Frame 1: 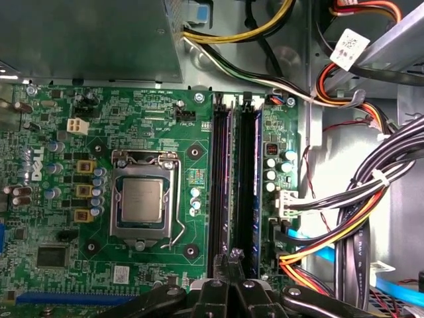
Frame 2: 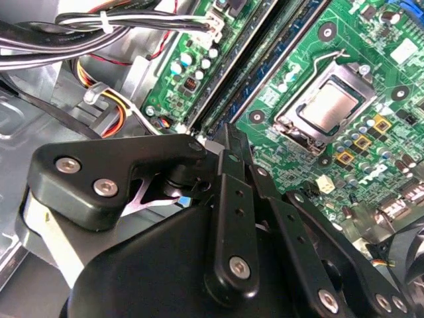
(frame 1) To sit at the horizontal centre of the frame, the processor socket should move right.
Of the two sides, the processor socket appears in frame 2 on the right.
